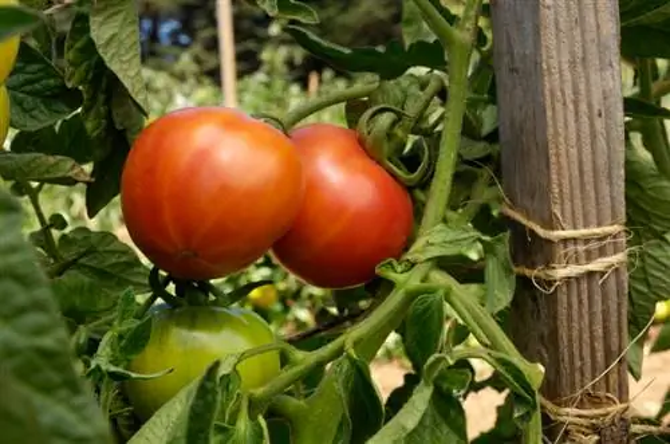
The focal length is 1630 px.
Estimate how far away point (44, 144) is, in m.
0.753
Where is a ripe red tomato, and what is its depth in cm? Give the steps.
Position in the image: (209, 191)
Endpoints: (126, 222), (299, 157)
Apparent size = √((299 - 126)² + (222 - 157)²) = 185 px
Actual size ≈ 7.2 cm
Distance = focal length × actual size / apparent size = 1630 × 7.2 / 185 = 63.4 cm
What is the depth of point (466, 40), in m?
0.686
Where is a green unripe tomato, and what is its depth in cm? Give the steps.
Position in the image: (197, 352)
Endpoints: (125, 382), (270, 329)
Apparent size = √((270 - 125)² + (382 - 329)²) = 154 px
Actual size ≈ 6.1 cm
Distance = focal length × actual size / apparent size = 1630 × 6.1 / 154 = 64.6 cm
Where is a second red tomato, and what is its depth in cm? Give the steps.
Position in the image: (343, 212)
Endpoints: (339, 126), (345, 286)
Apparent size = √((345 - 339)² + (286 - 126)²) = 160 px
Actual size ≈ 6.7 cm
Distance = focal length × actual size / apparent size = 1630 × 6.7 / 160 = 68.3 cm
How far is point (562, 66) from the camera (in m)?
0.669
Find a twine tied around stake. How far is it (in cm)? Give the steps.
Position in the image: (564, 264)
Endpoints: (501, 212), (627, 256)
Apparent size = √((627 - 501)² + (256 - 212)²) = 133 px
Actual size ≈ 5.6 cm
Distance = focal length × actual size / apparent size = 1630 × 5.6 / 133 = 68.6 cm
